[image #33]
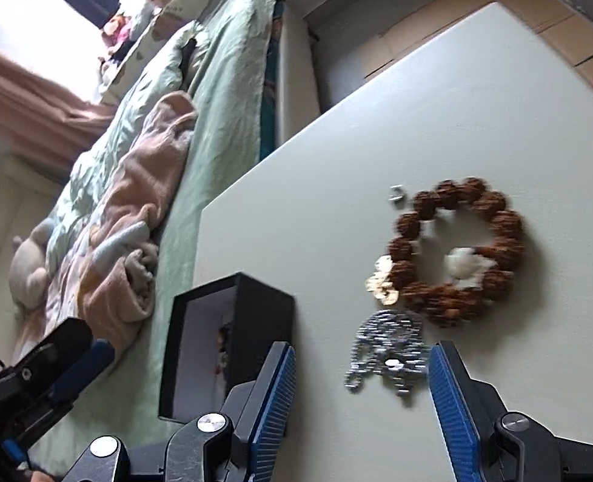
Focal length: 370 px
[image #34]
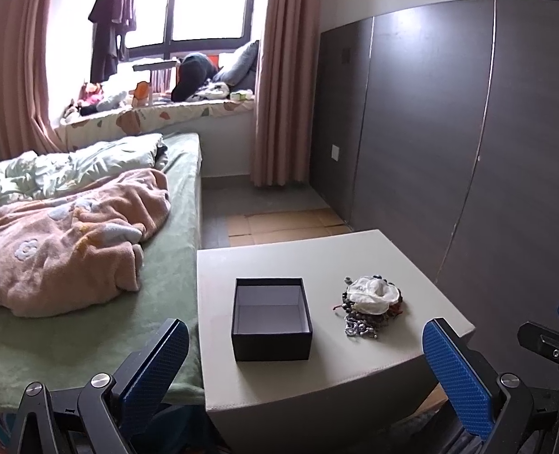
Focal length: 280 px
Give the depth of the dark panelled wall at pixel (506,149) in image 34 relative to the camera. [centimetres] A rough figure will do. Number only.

57

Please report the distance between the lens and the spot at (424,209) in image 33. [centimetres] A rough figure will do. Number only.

23

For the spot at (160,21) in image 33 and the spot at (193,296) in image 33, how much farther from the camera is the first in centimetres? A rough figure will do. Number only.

125

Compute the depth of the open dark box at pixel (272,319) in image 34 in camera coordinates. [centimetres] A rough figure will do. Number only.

37

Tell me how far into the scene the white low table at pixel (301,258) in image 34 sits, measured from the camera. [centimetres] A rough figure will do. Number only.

58

